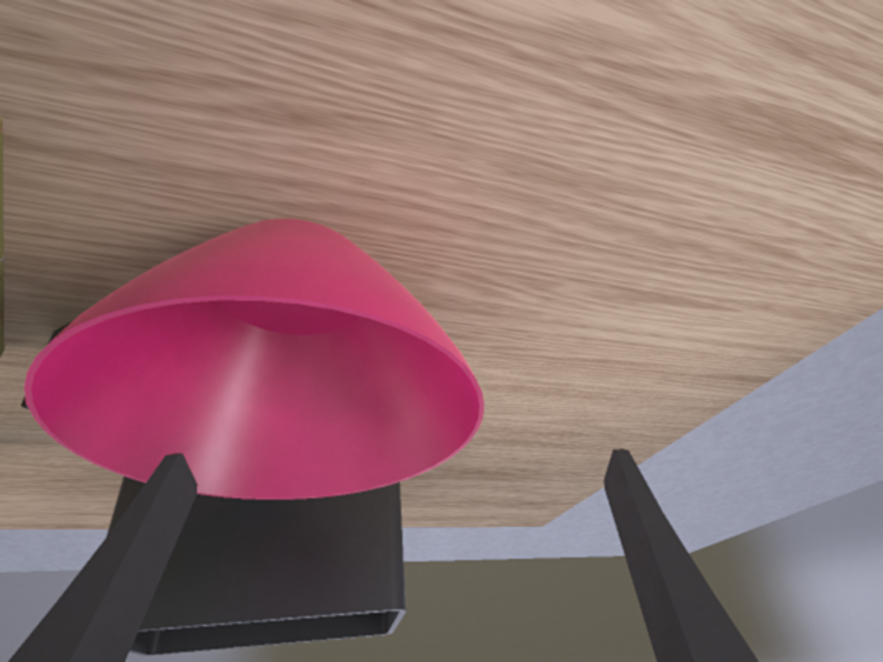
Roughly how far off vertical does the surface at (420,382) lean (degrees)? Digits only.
29
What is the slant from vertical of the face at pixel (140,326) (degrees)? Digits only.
30
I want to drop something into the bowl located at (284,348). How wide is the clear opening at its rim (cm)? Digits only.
13.3
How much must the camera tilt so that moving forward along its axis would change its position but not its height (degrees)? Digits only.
36
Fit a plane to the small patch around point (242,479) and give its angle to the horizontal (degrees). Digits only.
72
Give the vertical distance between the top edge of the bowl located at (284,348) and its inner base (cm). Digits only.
6.2
